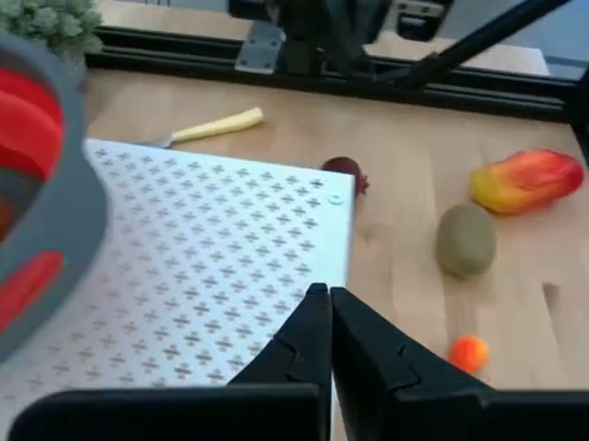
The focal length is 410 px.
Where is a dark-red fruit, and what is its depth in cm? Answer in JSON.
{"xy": [348, 163], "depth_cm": 40.8}
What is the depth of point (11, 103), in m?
0.22
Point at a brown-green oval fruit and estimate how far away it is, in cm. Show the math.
Location: (465, 234)
Edge pixels: (465, 204), (465, 275)
Size in pixels = 275 - 204 = 71 px
True size ≈ 6.6 cm
Depth = focal length · true size / size in pixels = 410 · 6.6 / 71 = 38.1 cm
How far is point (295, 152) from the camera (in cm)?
47.1
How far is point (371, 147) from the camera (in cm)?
48.0
